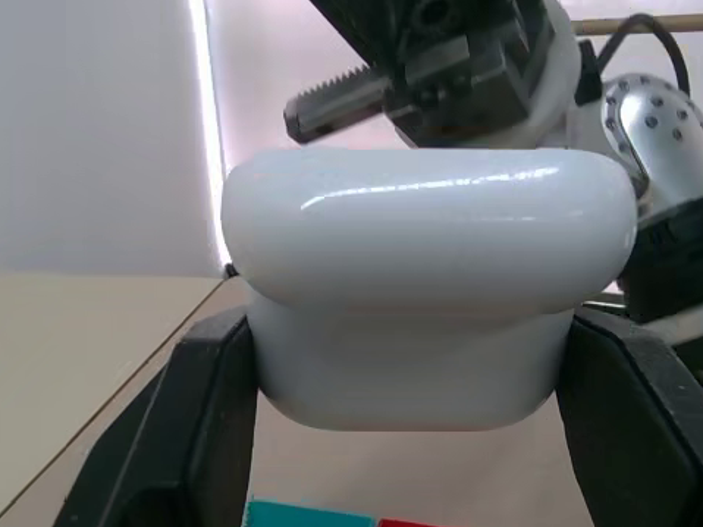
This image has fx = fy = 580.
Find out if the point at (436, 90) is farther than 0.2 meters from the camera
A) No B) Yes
A
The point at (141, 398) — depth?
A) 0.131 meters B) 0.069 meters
B
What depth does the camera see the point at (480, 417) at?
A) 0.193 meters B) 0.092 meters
B
